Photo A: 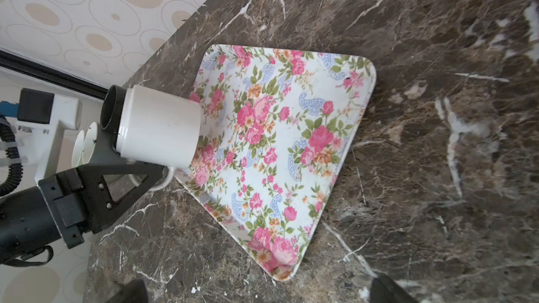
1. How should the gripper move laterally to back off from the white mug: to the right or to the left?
right
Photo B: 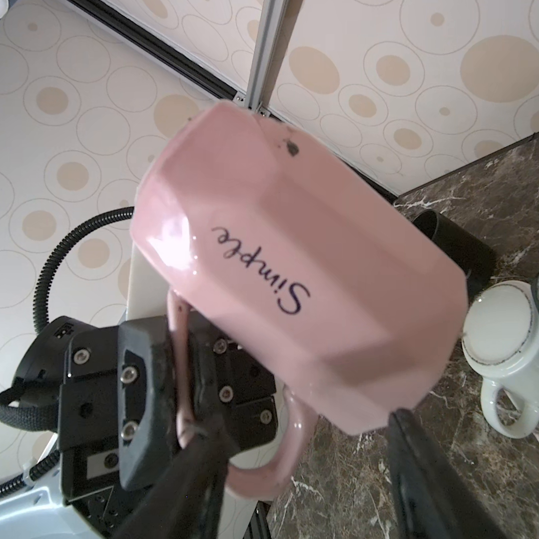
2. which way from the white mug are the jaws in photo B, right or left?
left
